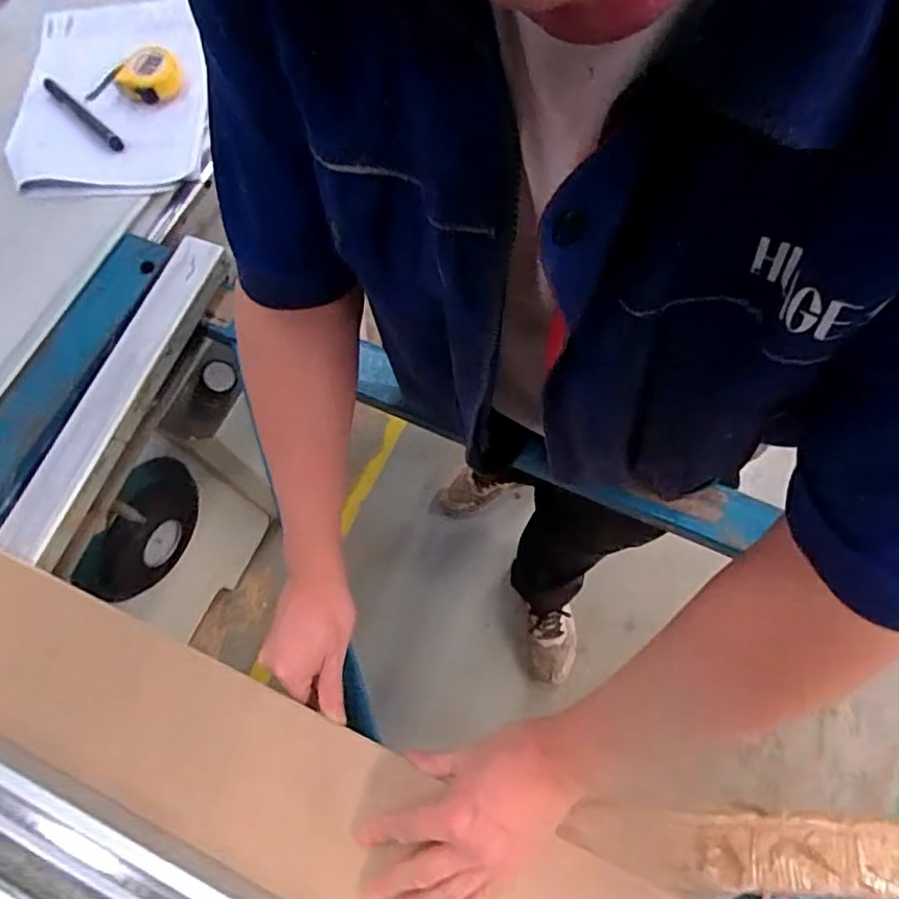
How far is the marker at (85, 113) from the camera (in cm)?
73.4
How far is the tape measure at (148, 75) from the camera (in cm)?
73.3
